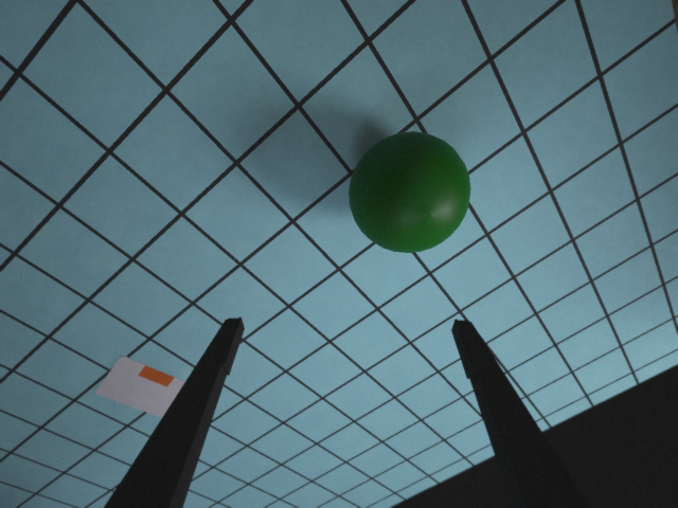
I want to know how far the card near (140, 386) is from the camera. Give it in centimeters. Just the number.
27.1
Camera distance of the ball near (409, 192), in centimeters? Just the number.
14.6
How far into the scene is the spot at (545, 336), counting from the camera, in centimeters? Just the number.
29.1
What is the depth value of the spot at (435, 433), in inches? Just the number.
13.6
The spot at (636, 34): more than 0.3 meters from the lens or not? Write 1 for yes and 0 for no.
0
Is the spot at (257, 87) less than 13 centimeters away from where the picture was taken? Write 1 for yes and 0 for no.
0
